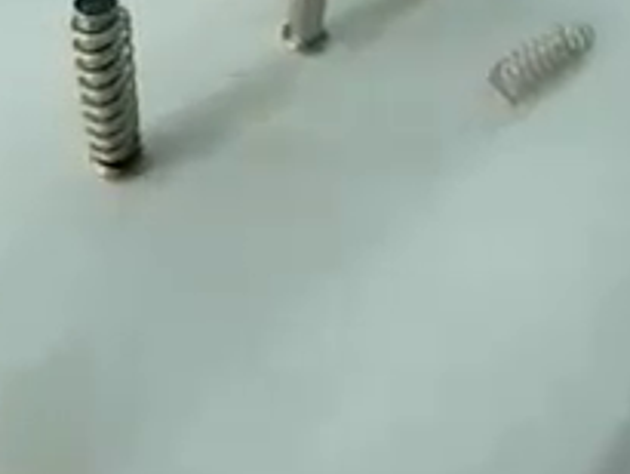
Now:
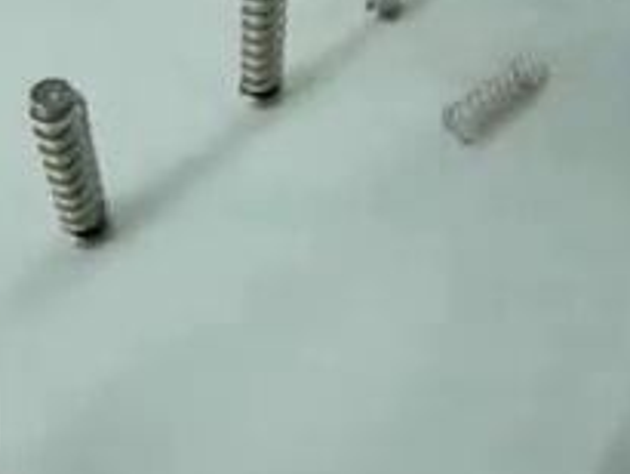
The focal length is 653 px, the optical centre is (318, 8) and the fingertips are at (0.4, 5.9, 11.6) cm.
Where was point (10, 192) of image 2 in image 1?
[38, 125]
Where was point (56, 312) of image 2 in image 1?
[79, 252]
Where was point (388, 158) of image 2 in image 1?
[429, 115]
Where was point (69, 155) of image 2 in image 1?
[108, 73]
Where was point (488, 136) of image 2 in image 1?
[532, 99]
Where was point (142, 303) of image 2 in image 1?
[169, 249]
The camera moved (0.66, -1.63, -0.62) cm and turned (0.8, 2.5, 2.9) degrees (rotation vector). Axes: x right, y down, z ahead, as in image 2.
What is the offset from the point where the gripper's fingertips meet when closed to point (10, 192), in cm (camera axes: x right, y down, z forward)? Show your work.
Same point in image 1: (38, 125)
Lens distortion: too large to triangulate
Depth ≈ 19.2 cm
Right of the camera ≈ -10.1 cm
Down from the camera ≈ 6.1 cm
From the fingertips = (right, down, depth) - fingertips = (-10.1, 6.1, 19.2) - (0.4, 5.9, 11.6) = (-10.5, 0.2, 7.6) cm
Between the fingers? no
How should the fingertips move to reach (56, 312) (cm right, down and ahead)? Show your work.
Same point in image 1: (79, 252)
Lens distortion: too large to triangulate
Depth ≈ 16.0 cm
Right of the camera ≈ -7.4 cm
Down from the camera ≈ 8.6 cm
From the fingertips = (right, down, depth) - fingertips = (-7.4, 8.6, 16.0) - (0.4, 5.9, 11.6) = (-7.8, 2.7, 4.4) cm
Between the fingers? no
